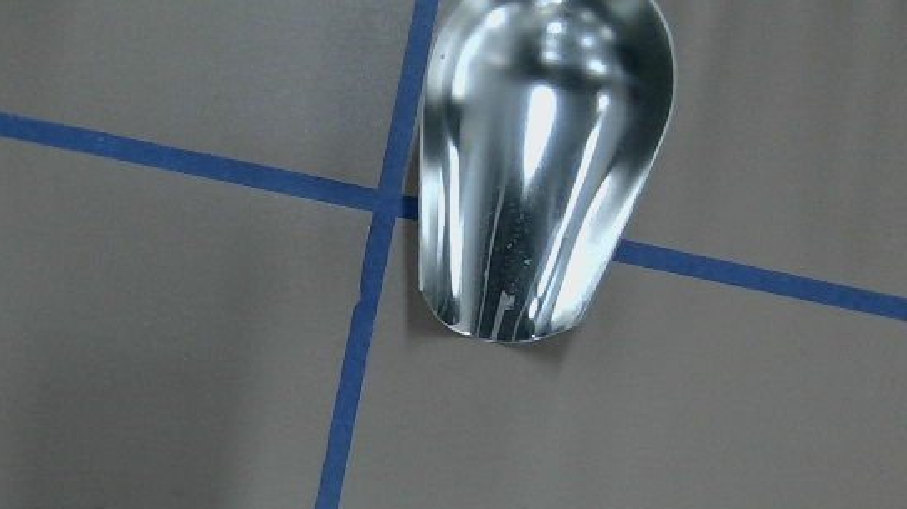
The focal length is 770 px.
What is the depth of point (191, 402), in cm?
32.7
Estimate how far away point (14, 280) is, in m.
0.323
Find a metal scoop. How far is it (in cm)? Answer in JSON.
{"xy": [548, 92], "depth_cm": 29.8}
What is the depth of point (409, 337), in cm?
33.2
